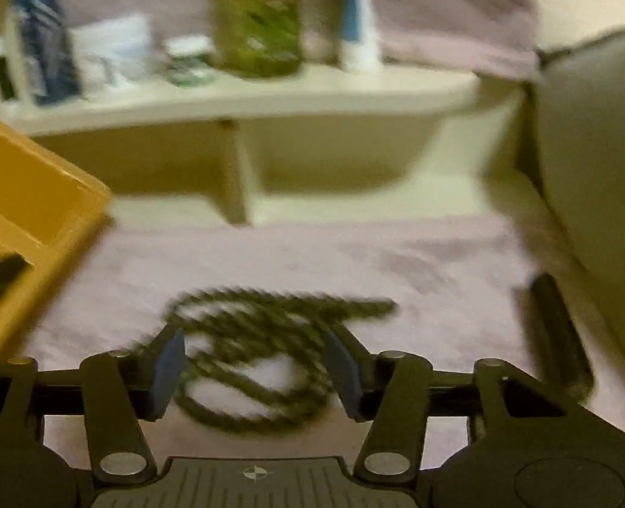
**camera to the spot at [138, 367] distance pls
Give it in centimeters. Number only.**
9.1

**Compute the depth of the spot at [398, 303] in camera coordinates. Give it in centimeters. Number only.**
24.5

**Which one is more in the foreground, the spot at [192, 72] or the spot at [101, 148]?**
spot at [192, 72]

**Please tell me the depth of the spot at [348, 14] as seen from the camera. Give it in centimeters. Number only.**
27.2

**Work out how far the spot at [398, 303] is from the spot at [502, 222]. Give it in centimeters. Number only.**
11.6

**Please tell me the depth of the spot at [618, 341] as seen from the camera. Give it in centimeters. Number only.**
20.4

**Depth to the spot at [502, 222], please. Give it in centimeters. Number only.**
30.2

